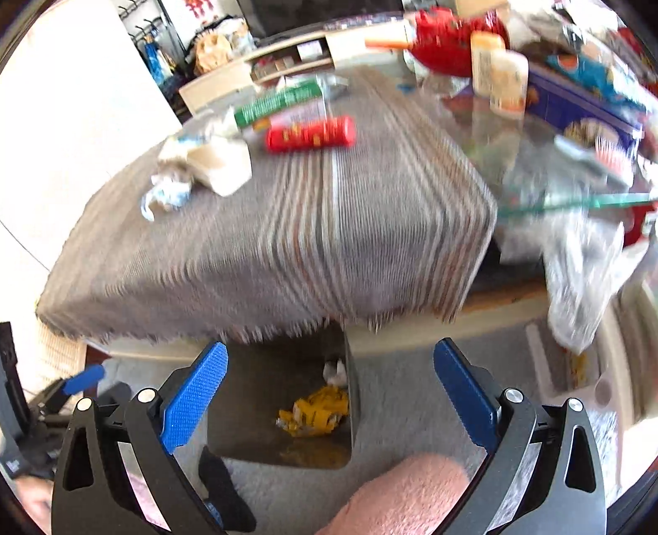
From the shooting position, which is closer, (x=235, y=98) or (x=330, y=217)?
(x=330, y=217)

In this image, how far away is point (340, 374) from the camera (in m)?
0.449

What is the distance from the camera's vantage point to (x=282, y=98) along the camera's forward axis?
0.219 m

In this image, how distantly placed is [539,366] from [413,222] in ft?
1.576

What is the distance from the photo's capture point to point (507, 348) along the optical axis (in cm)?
41.0

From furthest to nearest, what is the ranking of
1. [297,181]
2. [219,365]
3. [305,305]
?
1. [305,305]
2. [297,181]
3. [219,365]

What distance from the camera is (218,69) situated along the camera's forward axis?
1108 millimetres

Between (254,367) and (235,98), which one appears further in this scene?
(235,98)

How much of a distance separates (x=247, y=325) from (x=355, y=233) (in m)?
0.187

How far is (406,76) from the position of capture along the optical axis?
117.8cm

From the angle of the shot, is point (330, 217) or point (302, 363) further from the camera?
point (302, 363)

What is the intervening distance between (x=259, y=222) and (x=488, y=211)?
0.572 ft

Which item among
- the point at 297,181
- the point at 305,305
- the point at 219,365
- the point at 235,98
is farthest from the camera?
the point at 235,98

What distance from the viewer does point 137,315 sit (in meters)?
0.261

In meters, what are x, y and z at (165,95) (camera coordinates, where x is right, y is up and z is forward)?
(-1.248, 1.329, 1.330)

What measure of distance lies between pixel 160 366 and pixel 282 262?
2.167 ft

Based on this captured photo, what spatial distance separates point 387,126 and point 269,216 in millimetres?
160

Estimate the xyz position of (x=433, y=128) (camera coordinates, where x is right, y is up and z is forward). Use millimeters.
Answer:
(106, 142, 217)

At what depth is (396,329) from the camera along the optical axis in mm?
473

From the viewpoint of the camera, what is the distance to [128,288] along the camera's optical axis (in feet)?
0.712

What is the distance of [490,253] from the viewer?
0.309 meters

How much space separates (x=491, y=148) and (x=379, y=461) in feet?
1.783

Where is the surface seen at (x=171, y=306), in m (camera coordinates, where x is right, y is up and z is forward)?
(-0.172, -0.041, 0.240)
